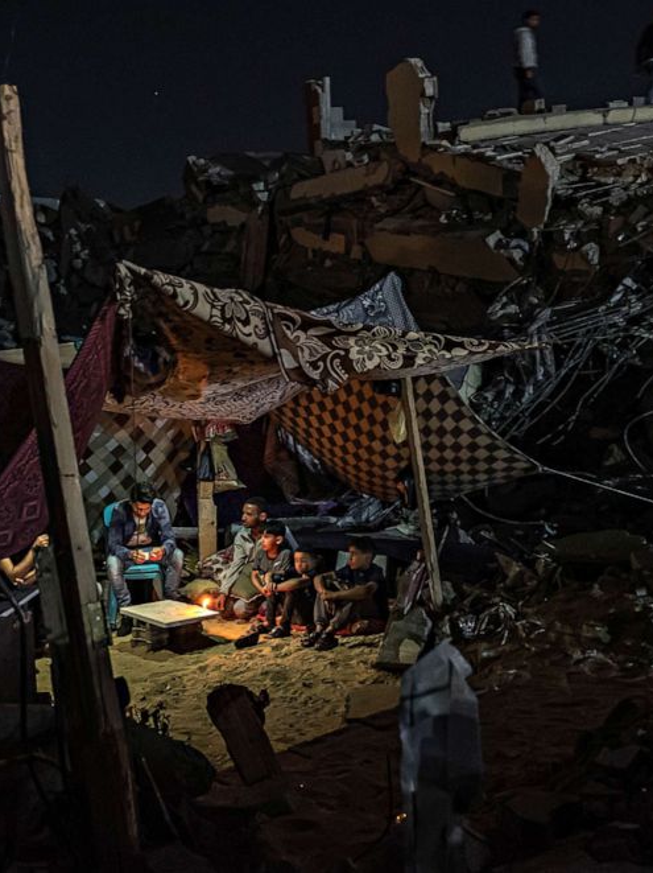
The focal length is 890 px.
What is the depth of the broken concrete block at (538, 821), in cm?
351.8
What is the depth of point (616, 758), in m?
3.92
